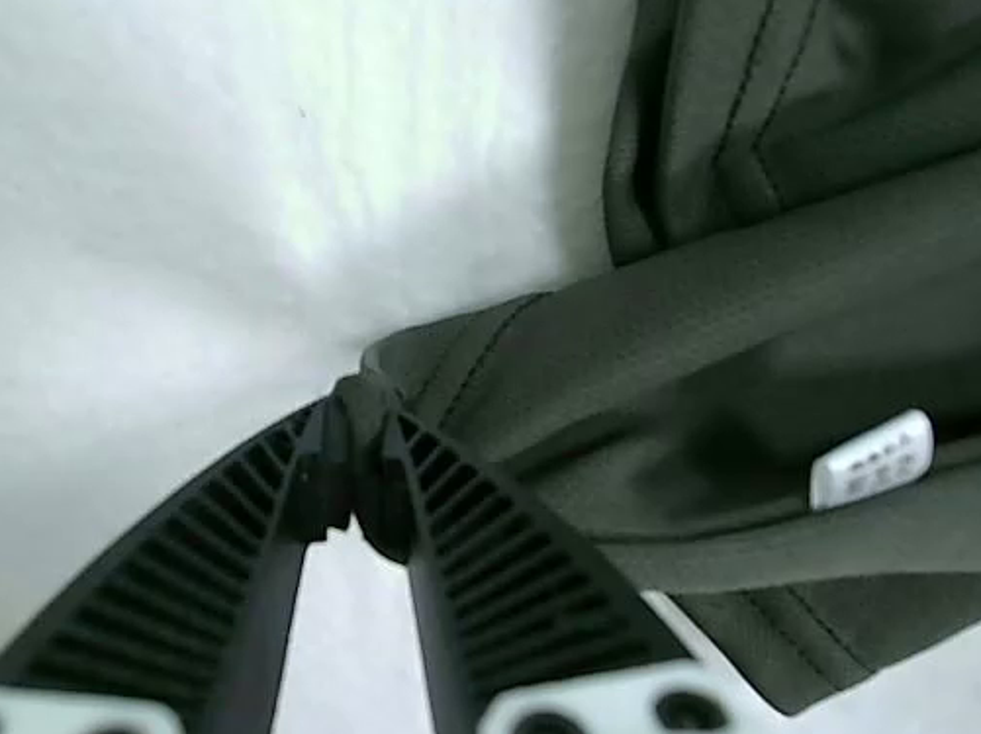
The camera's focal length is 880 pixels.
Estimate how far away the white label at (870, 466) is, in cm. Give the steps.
Real size ≈ 1.0 cm
Opposite edges: (855, 436), (883, 492)
Apparent size = √((883 - 855)² + (492 - 436)²) = 63 px
Depth = focal length · real size / apparent size = 880 · 1.0 / 63 = 14.0 cm
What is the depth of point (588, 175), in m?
0.143
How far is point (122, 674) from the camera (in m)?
0.080
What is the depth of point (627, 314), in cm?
13.2
